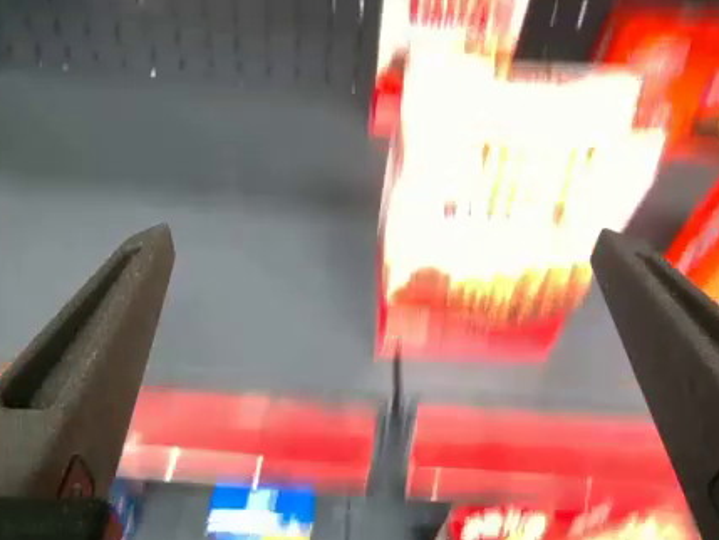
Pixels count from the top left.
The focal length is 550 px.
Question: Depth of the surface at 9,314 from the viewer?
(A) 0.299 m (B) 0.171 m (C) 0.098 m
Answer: A

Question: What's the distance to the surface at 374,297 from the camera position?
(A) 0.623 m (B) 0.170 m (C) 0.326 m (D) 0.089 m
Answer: C

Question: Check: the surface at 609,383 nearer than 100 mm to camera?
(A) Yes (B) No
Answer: B

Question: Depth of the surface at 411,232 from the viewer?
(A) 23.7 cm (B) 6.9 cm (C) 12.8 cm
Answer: A

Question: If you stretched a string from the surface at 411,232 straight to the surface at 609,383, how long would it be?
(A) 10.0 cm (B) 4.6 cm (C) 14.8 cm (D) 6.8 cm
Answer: C

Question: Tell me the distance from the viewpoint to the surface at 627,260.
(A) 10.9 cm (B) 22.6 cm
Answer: A

